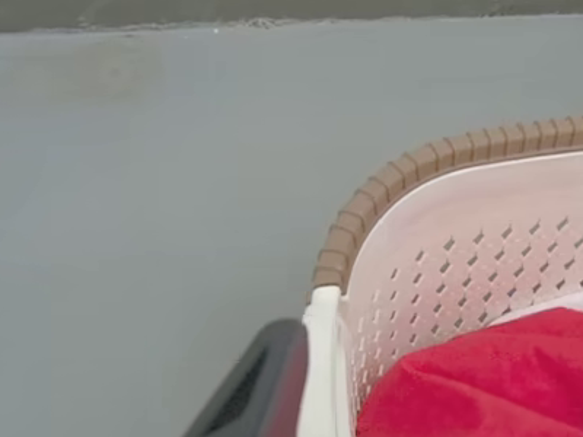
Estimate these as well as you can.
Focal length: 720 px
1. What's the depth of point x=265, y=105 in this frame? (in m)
0.444 m.
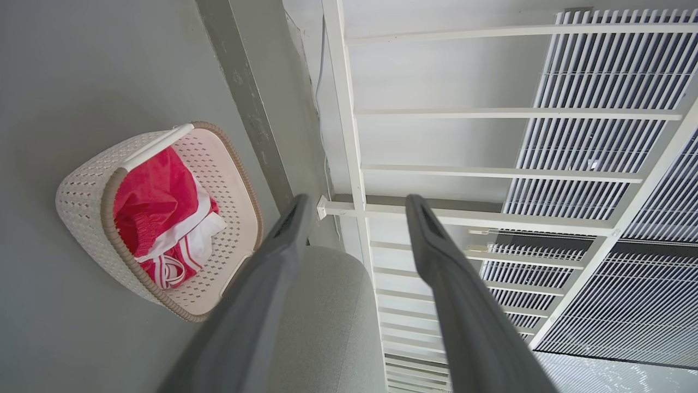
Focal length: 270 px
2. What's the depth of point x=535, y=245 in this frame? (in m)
0.975 m.
